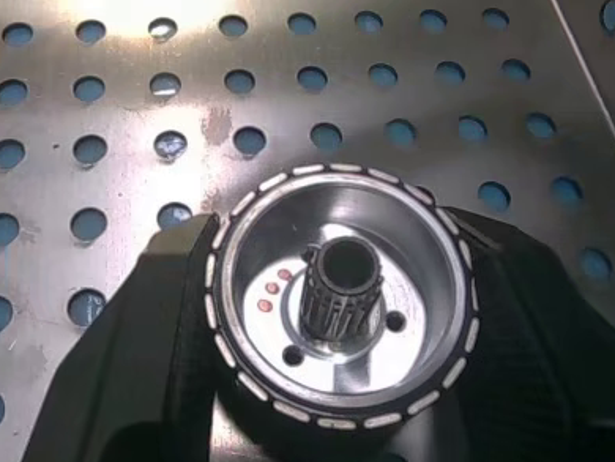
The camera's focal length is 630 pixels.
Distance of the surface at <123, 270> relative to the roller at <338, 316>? Roughly 4.0 centimetres.
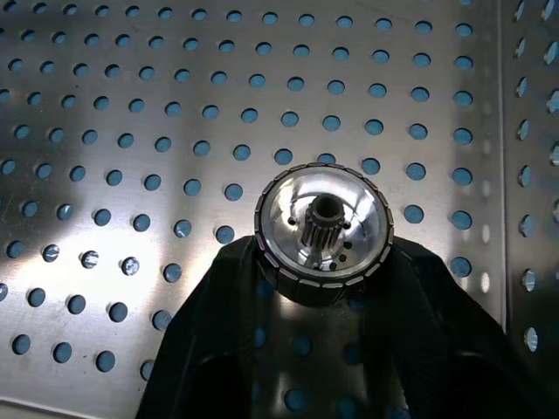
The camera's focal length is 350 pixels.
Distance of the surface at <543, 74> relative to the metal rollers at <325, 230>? Roughly 11.3 centimetres.
